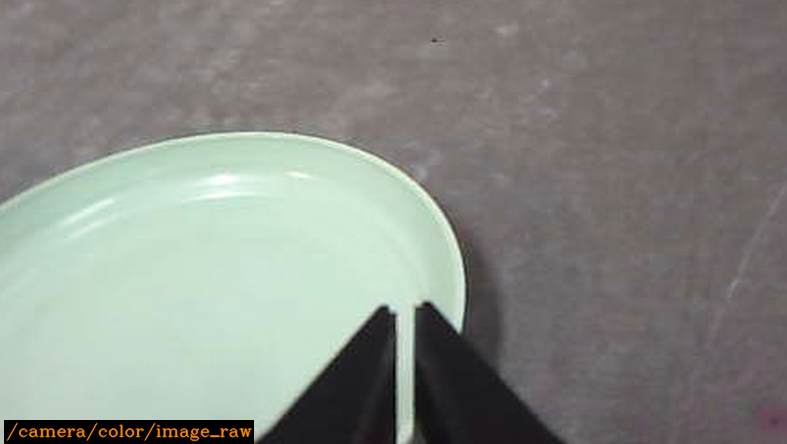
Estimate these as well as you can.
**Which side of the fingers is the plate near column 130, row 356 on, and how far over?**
Left by 93 mm.

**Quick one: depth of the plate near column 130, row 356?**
283 mm.

